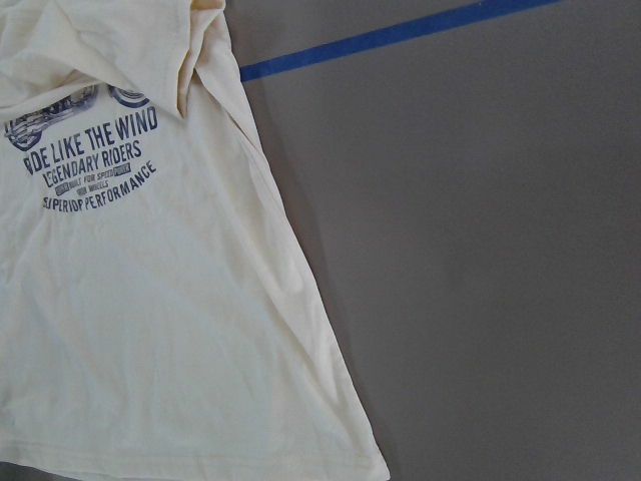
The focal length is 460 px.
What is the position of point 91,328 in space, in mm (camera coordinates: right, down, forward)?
(-195, 75, 391)

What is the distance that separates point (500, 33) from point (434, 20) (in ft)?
0.121

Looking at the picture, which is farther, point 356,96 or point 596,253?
point 356,96

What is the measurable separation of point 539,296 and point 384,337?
9.4cm

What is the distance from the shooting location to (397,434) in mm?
296

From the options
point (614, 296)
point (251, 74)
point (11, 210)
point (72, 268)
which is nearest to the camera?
point (614, 296)

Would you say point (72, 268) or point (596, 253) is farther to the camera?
point (72, 268)

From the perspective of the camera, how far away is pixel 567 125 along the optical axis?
24.0cm

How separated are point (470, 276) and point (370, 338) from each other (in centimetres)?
7.5

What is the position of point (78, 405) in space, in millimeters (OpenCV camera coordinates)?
(-215, 147, 409)

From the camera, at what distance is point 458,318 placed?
0.897 feet

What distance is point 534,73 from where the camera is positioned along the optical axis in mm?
244

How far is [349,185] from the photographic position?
0.954ft

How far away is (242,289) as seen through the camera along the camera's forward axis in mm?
321

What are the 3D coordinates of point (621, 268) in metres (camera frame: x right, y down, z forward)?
(0.154, 0.015, 0.238)

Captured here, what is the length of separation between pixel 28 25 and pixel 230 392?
1.109 feet

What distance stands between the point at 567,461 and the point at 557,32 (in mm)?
232

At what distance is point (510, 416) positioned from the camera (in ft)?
0.878

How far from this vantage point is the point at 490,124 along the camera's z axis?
0.255 meters

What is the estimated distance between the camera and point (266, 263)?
0.305m

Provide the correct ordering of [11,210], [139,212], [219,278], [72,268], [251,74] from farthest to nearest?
[11,210], [72,268], [139,212], [219,278], [251,74]

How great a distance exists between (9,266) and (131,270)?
0.491ft

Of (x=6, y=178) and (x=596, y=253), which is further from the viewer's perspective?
(x=6, y=178)
